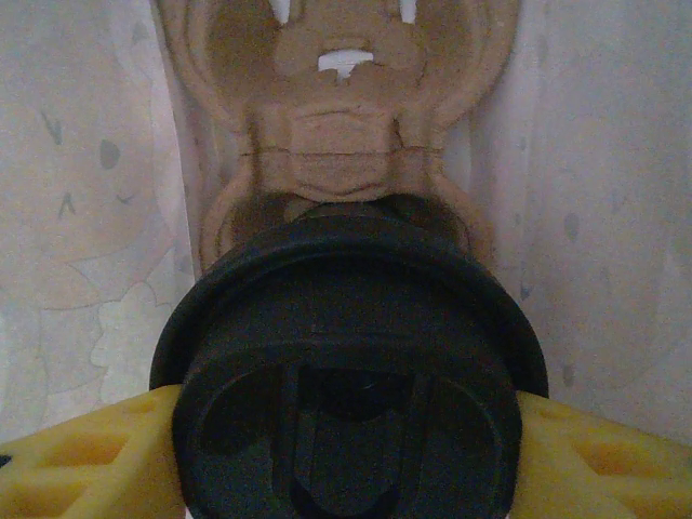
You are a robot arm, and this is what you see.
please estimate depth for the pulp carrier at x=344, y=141 14.2 centimeters.
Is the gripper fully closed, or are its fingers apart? Open, with the fingers apart
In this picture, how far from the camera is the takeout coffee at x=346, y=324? 6.8 centimeters.
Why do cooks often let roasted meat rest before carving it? Resting helps the meat hold on to more of its juices when it is cut.
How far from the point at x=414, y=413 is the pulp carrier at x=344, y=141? 9.6 centimeters.
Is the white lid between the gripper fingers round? The lid between the fingers is rounded, but it's black rather than white.
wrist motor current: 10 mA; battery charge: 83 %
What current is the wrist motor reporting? The wrist motor current reads 10 mA.
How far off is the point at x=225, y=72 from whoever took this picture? 13.9 centimeters.
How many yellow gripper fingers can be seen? Two fingers
